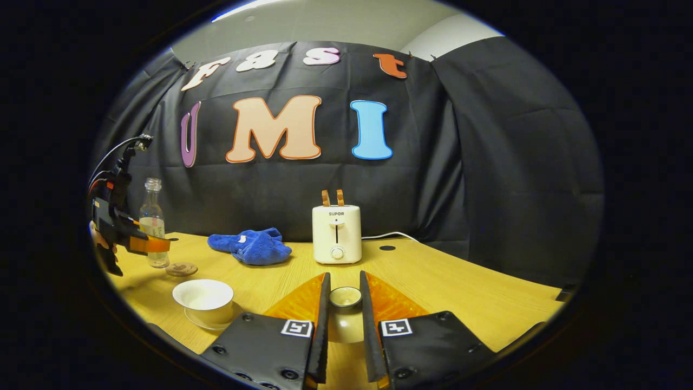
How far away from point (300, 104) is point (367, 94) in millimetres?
311

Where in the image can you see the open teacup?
(203,301)

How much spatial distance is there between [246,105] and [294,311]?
2.658 feet

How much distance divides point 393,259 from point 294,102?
2.510ft

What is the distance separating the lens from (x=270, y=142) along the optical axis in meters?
0.596

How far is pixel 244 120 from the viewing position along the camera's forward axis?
55.5 cm

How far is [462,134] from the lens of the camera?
58.9 cm

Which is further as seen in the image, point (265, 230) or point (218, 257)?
point (265, 230)

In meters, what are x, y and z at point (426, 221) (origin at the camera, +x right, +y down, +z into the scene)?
(0.330, 0.107, 0.667)

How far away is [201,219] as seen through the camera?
57.3 centimetres

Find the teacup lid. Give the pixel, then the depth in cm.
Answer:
(346, 296), 11.0 cm

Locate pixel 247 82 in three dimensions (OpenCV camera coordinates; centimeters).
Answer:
(-48.2, -63.7, 54.2)

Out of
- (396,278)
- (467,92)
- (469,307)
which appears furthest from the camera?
(467,92)

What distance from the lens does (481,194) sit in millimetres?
516

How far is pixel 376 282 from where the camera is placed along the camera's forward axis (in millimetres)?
122

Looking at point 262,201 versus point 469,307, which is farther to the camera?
point 262,201

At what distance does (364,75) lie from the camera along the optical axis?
666 mm

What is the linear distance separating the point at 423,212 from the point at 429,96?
2.185 feet

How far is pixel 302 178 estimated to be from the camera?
646mm
